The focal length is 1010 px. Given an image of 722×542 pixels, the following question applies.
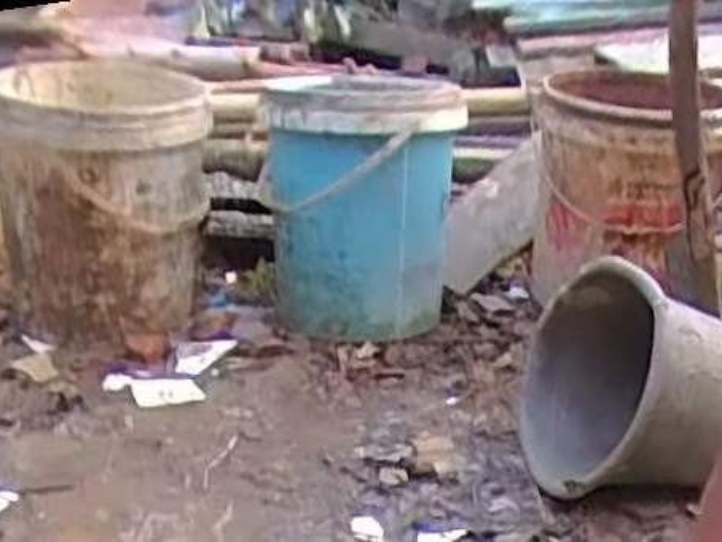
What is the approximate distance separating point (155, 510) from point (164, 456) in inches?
4.03

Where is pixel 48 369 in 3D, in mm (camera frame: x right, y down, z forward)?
(-426, 134, 1392)

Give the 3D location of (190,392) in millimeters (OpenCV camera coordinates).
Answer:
(-226, 161, 1342)

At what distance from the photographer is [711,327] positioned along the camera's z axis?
1134mm

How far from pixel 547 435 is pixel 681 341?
23.6 centimetres

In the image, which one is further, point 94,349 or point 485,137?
point 485,137

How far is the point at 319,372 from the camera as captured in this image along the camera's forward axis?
1418mm

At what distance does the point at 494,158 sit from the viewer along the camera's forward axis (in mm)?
2178

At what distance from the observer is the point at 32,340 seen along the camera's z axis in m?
1.48

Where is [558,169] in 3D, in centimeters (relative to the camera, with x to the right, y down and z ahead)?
(33.3, -17.1, 168.4)

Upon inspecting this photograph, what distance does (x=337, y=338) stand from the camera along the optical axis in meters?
1.51

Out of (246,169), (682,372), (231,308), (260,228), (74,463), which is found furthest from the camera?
(246,169)

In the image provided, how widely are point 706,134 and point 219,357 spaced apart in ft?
2.59

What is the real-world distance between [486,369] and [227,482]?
456 mm

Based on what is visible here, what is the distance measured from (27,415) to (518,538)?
2.073 feet

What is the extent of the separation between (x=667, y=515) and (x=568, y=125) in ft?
2.31

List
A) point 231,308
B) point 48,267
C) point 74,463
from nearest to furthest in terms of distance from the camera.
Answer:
point 74,463 → point 48,267 → point 231,308

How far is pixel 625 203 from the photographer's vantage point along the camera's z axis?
1.54 m

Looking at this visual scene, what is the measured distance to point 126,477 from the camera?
115.5 centimetres

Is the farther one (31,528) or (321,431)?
(321,431)

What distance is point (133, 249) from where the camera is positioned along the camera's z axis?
4.644 ft

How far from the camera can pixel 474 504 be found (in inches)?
44.91
